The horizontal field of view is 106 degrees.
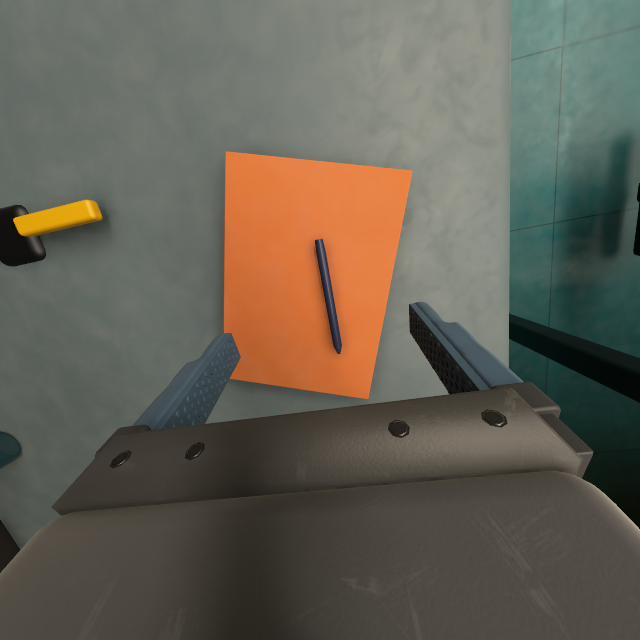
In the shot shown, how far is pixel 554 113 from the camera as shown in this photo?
2.734ft

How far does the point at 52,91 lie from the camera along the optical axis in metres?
0.297

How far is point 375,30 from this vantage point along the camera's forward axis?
0.843ft

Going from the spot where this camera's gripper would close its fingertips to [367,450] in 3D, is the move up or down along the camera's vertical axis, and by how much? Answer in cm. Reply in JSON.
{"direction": "down", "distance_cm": 2.1}

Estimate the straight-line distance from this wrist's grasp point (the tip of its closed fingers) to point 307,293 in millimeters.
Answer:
172

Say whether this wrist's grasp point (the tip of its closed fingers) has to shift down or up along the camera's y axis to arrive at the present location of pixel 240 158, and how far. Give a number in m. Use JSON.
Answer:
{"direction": "up", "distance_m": 0.198}

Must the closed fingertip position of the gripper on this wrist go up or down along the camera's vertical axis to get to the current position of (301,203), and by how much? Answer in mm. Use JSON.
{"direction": "up", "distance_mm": 149}

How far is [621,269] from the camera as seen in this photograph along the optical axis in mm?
941

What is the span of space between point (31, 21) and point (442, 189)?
1.708 feet

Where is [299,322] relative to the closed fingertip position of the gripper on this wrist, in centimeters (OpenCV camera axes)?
(-2.8, -0.4, 17.7)

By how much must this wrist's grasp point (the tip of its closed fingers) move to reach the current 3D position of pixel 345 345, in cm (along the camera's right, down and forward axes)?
(3.6, 2.8, 18.0)

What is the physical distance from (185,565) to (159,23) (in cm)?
46.8

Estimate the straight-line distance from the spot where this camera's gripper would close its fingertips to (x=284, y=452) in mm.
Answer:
100

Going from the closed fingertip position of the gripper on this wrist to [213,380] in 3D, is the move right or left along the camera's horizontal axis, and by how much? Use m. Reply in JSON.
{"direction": "left", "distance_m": 0.056}

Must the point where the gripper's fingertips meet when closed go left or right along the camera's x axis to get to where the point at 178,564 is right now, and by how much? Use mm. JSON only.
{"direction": "left", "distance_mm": 23}

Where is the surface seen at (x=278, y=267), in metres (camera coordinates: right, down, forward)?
(-0.054, -0.068, 0.312)

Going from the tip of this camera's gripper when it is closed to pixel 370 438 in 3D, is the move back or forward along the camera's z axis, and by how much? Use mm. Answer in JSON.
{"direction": "back", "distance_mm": 98}

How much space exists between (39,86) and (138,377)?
398 mm

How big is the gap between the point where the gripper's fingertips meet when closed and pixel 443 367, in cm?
7.4

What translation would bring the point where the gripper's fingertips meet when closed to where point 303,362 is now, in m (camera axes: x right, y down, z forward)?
(-0.023, 0.053, 0.192)
